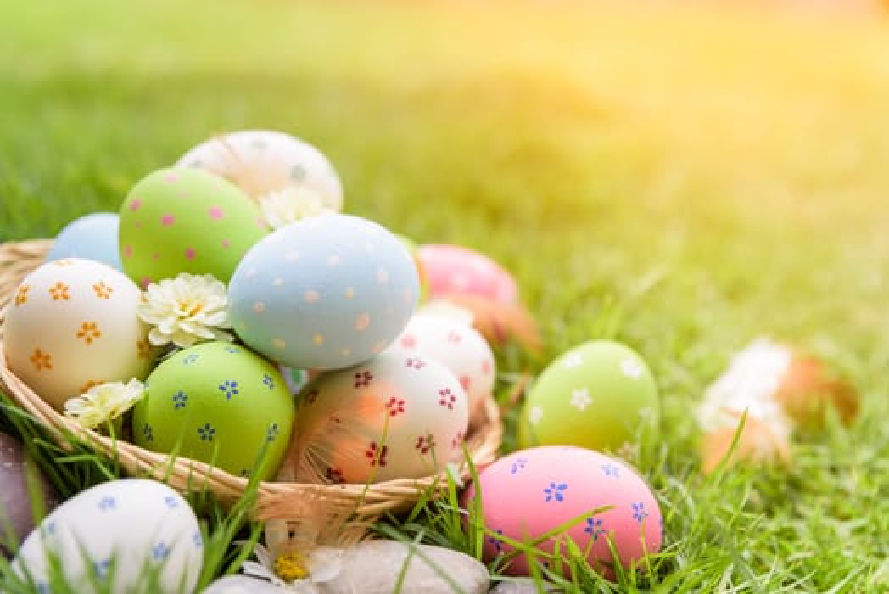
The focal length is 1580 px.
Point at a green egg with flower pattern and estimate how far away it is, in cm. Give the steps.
Pixel: (218, 409)
Edges: (146, 394), (292, 426)
Span in the image = √((292 − 146)² + (426 − 394)²) = 149 px
Real span ≈ 4.3 cm
Depth = focal length × real span / span in the image = 1580 × 4.3 / 149 = 45.6 cm
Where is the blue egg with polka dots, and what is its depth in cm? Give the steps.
Pixel: (324, 292)
Edges: (231, 313), (416, 272)
Span in the image = √((416 − 231)² + (313 − 272)²) = 189 px
Real span ≈ 5.6 cm
Depth = focal length × real span / span in the image = 1580 × 5.6 / 189 = 46.8 cm
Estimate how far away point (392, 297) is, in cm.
47.3
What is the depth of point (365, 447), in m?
0.47
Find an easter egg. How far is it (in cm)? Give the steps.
Pixel: (564, 509)
Edges: (464, 498), (660, 520)
Span in the image = √((660 − 464)² + (520 − 498)²) = 197 px
Real span ≈ 5.8 cm
Depth = focal length × real span / span in the image = 1580 × 5.8 / 197 = 46.5 cm
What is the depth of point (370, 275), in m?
0.47
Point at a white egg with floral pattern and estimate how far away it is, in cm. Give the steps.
Pixel: (379, 421)
Edges: (292, 443), (467, 403)
Span in the image = √((467 − 292)² + (443 − 403)²) = 180 px
Real span ≈ 5.4 cm
Depth = focal length × real span / span in the image = 1580 × 5.4 / 180 = 47.4 cm
